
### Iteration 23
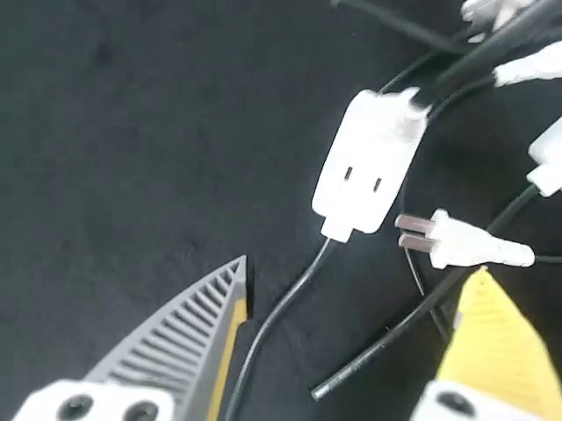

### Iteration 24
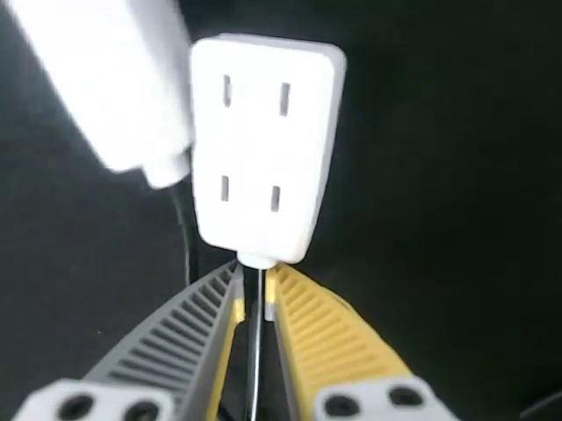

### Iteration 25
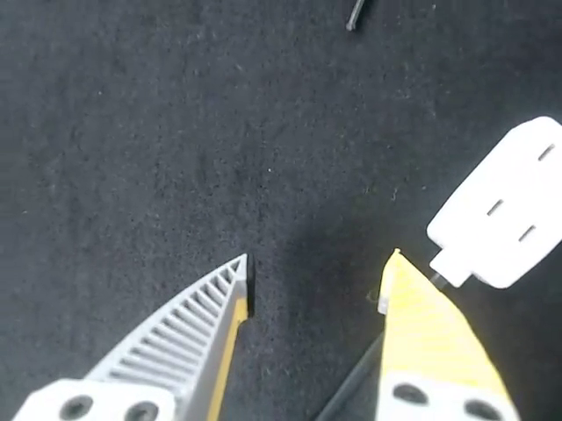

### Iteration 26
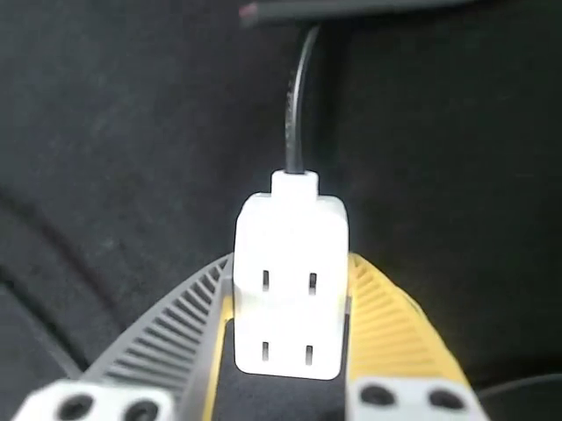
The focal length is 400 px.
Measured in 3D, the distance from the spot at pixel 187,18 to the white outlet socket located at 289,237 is 0.065 metres.
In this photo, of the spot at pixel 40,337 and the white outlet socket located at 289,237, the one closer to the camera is the white outlet socket located at 289,237.
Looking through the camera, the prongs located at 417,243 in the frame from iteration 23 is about 0.163 metres away.
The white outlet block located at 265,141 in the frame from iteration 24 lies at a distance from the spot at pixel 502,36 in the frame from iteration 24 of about 0.057 metres.
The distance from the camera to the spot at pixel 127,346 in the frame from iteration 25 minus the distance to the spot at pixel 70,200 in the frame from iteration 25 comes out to -0.071 metres.
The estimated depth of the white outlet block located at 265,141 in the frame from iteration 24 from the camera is 0.084 metres.
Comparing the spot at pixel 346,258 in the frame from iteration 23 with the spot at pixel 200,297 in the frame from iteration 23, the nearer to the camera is the spot at pixel 200,297 in the frame from iteration 23.
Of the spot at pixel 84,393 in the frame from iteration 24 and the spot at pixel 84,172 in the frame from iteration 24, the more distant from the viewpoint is the spot at pixel 84,172 in the frame from iteration 24.
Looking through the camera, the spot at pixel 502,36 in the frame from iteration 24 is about 0.087 metres away.
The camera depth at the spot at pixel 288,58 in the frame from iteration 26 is 0.108 metres.
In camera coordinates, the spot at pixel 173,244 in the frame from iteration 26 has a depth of 0.126 metres.
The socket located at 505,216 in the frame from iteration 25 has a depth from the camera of 0.123 metres.
